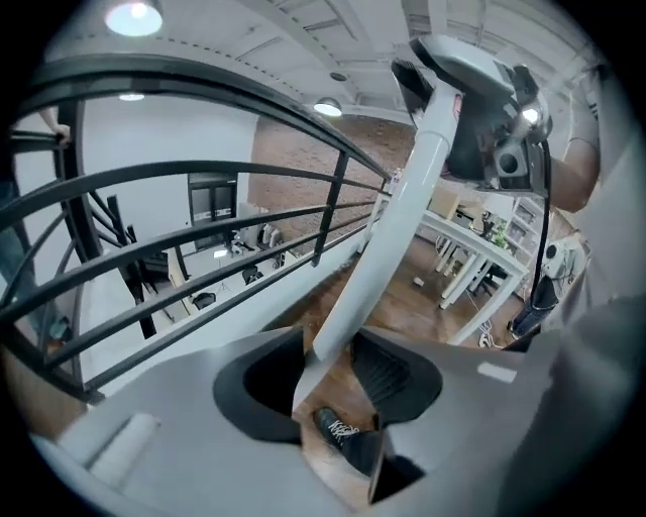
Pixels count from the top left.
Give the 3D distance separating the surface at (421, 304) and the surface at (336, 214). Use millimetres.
3491 mm
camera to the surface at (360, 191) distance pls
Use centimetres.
366.7 cm
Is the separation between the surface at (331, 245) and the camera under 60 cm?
No
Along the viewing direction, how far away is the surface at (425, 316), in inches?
42.9 in
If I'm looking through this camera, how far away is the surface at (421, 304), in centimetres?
122.1 cm
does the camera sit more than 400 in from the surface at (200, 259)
No
